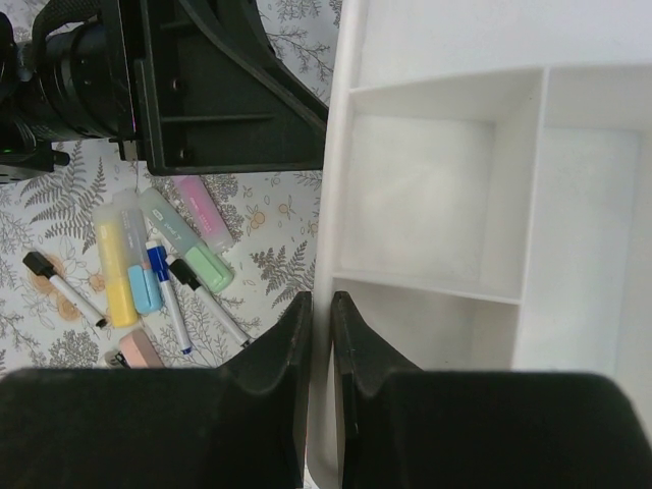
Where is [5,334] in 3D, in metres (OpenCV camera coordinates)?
(-0.330, 0.088, 0.406)

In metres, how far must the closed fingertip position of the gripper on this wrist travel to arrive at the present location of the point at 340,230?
0.03

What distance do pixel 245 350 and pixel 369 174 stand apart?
8.8 centimetres

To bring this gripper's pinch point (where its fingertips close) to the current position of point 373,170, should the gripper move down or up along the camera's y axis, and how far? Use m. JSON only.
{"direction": "up", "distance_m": 0.049}

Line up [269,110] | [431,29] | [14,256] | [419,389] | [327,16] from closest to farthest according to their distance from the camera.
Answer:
[419,389]
[431,29]
[269,110]
[327,16]
[14,256]

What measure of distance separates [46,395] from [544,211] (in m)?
0.17

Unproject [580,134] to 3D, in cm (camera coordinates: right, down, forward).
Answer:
(9.9, -4.4, 15.4)

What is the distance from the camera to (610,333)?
6.33 inches

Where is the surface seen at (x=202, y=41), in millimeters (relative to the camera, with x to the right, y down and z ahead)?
(-53, -89, 171)

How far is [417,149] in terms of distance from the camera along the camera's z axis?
15.2cm

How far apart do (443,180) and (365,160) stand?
0.03m

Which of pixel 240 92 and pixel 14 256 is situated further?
pixel 14 256

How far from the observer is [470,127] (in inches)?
5.92

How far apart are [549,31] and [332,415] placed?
16.1 cm

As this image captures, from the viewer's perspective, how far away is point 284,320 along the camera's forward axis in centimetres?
11.0

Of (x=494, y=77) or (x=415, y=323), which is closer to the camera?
(x=494, y=77)

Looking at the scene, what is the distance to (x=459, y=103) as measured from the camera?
14.0 centimetres

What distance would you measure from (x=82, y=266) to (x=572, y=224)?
0.42 meters

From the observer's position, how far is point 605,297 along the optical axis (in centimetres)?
15.9

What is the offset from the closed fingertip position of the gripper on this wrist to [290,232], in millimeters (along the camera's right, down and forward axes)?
(-31, -34, 218)

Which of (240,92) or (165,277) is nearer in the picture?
(240,92)

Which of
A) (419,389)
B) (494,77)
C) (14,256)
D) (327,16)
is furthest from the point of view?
(14,256)

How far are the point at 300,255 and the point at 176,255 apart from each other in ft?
0.39

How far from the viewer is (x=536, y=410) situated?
0.03 metres

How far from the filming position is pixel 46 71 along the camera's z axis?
200 mm

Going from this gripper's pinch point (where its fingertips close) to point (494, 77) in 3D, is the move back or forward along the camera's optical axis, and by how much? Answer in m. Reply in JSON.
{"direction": "back", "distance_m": 0.024}

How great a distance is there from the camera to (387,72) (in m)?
0.15
